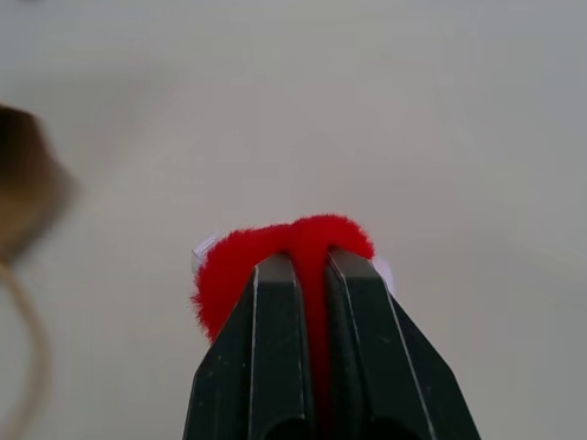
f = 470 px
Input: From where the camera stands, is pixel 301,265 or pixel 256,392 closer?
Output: pixel 256,392
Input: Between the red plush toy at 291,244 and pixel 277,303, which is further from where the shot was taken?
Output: red plush toy at 291,244
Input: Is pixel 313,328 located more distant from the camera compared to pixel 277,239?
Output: no
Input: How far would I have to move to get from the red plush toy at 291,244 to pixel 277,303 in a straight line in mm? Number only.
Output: 29
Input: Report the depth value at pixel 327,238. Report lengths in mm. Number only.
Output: 99
